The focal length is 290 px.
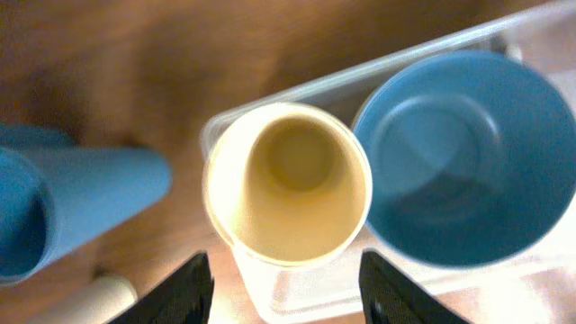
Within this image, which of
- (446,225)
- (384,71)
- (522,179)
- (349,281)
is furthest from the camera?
(349,281)

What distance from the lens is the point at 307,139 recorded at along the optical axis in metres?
0.298

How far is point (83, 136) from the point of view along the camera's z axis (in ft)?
1.176

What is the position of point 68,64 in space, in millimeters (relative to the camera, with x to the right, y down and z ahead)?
(-268, -119, 351)

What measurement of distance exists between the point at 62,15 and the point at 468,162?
481 mm

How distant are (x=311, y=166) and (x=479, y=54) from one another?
0.168m

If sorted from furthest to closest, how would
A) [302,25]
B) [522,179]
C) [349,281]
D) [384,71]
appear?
[349,281] → [302,25] → [522,179] → [384,71]

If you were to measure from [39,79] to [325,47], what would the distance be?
352 millimetres

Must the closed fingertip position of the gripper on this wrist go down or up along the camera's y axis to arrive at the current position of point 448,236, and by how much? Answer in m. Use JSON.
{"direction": "down", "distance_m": 0.033}

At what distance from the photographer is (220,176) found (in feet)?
0.518

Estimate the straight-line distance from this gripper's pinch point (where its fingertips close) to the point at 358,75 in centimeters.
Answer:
16.6

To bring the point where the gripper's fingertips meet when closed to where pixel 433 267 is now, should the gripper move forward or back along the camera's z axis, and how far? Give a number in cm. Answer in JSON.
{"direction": "forward", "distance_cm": 13.3}

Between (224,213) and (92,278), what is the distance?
342 millimetres

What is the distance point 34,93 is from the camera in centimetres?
36.0

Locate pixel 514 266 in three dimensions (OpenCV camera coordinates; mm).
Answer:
(247, 114, 317)

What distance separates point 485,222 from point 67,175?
0.338 meters

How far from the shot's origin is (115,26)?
33.9 centimetres

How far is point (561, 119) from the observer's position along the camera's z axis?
21.4 cm

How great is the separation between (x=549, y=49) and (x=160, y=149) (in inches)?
16.69

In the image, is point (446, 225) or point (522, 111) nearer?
point (522, 111)

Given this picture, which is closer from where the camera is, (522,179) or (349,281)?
(522,179)

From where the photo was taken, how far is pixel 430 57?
212mm

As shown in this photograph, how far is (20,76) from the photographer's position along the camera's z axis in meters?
0.360

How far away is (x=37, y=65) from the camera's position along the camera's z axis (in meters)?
0.356

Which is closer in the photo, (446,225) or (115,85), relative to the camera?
(446,225)

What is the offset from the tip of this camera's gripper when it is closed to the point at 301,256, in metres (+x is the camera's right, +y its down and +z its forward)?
(0.007, 0.015, 0.058)

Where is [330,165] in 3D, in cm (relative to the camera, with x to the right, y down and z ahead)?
(4.1, 0.2, 29.1)
